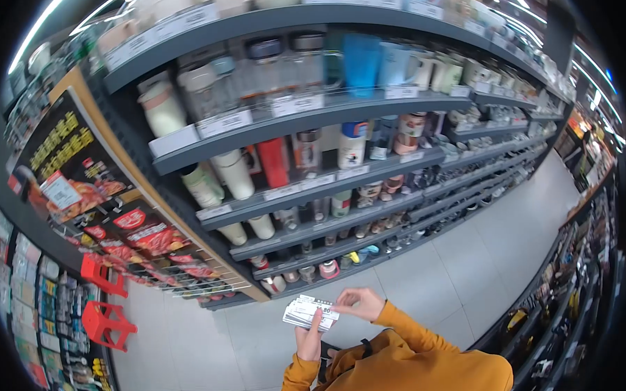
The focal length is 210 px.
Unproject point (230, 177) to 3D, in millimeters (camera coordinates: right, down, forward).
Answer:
(-222, -51, 542)

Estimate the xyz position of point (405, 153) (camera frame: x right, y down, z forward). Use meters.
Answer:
(0.308, -0.141, 0.654)

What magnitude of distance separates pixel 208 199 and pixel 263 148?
8.39 inches

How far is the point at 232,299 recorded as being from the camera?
131.6 centimetres

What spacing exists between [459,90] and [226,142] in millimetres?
657

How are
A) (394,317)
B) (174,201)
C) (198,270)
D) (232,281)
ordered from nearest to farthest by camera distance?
(394,317) → (174,201) → (198,270) → (232,281)

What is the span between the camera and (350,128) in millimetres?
524

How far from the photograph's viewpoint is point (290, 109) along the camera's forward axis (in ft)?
1.281

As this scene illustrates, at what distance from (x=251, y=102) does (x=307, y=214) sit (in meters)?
0.565

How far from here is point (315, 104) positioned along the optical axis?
39.7 cm

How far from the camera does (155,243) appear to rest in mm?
422

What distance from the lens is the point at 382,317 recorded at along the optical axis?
0.371m

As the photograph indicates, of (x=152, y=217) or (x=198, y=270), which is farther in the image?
(x=198, y=270)

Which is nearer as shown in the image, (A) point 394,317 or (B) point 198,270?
(A) point 394,317

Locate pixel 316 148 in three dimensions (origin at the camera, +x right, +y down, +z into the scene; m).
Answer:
(0.010, -0.135, 0.597)

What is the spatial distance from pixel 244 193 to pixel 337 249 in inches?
27.60

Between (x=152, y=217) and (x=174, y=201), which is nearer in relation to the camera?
(x=152, y=217)

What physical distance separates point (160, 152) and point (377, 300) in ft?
1.763

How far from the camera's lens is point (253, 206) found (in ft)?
1.928

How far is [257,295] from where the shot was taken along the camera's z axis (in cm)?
127.9

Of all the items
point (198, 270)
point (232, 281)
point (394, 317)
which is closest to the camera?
point (394, 317)

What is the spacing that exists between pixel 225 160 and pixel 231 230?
0.327 metres

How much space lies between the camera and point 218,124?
0.358 metres
